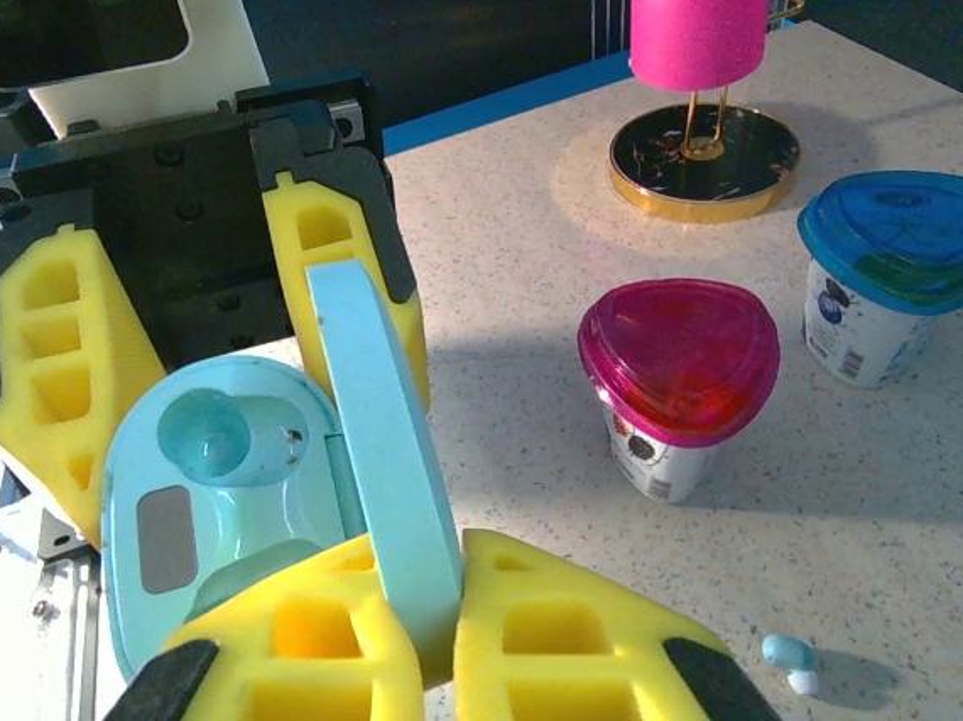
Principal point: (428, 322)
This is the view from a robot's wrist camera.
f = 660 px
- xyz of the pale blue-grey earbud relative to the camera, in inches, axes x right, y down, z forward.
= (6.6, 6.2, 12.0)
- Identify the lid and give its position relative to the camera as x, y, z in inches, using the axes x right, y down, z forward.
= (-0.2, 0.6, 3.0)
